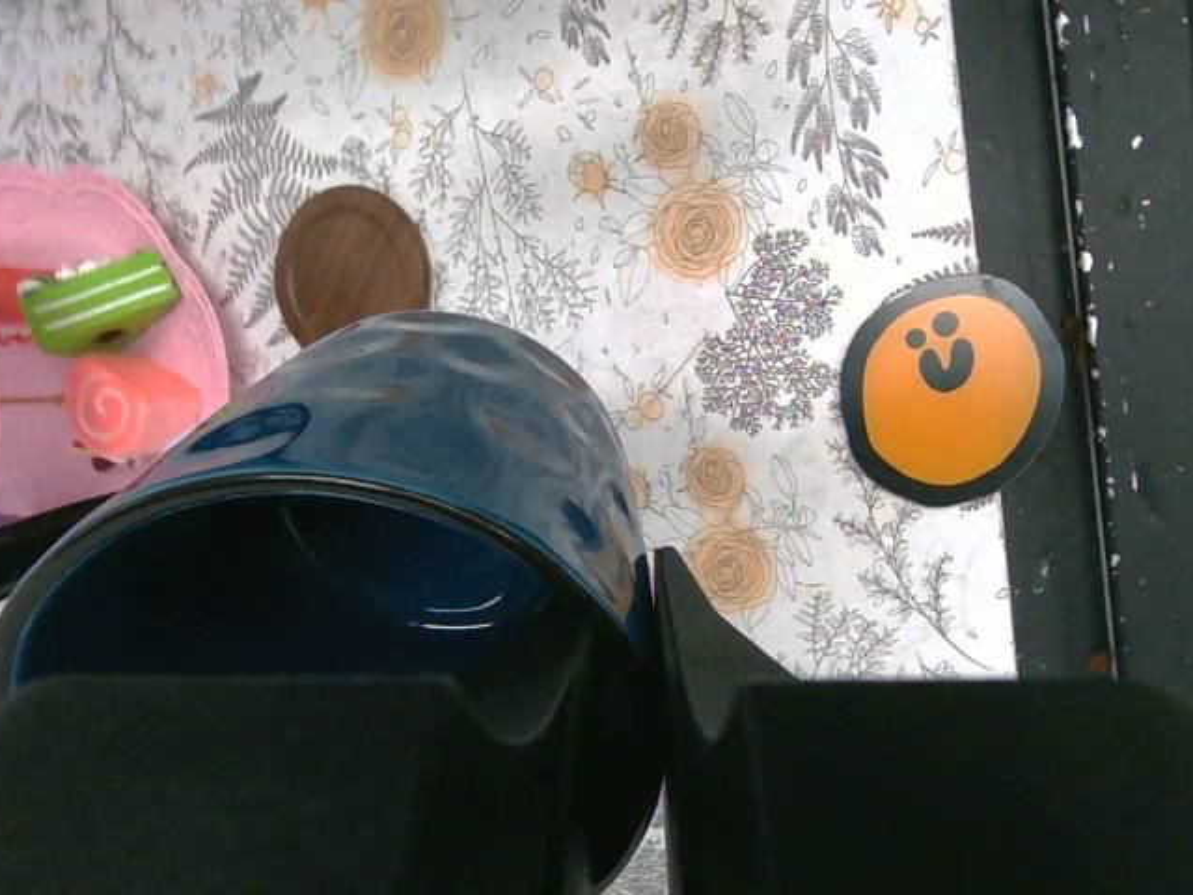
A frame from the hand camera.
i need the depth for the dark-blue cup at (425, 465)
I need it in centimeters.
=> 9.8 centimeters
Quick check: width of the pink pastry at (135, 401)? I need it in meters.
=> 0.067 meters
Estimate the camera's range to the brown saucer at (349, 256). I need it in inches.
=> 15.3 inches
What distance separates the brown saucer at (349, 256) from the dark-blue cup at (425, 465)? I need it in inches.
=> 13.0 inches
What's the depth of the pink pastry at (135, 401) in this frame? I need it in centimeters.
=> 40.6 centimeters
